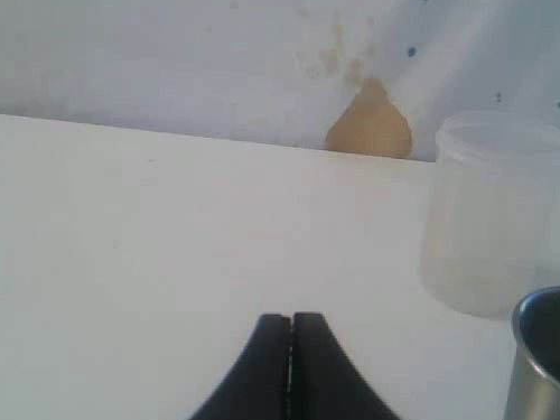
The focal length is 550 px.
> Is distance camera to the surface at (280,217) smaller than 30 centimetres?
nope
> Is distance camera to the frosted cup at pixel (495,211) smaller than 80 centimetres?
yep
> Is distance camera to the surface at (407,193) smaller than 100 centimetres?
yep
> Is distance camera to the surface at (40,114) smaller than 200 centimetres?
yep
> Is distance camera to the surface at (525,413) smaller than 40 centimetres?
yep
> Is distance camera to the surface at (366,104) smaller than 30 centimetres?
nope
